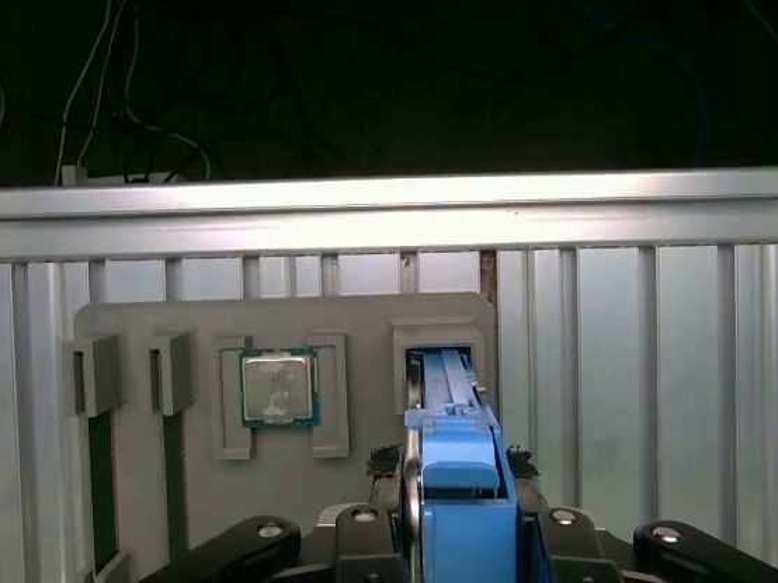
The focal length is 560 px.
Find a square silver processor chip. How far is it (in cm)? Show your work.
Location: (277, 378)
Endpoints: (276, 350), (279, 424)
Apparent span = √((279 - 276)² + (424 - 350)²) = 74 px
Actual span ≈ 3.5 cm
Distance = focal length · actual span / apparent span = 560 · 3.5 / 74 = 26.5 cm
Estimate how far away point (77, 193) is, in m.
0.279
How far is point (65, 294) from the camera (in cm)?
28.1
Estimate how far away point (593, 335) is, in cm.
27.9
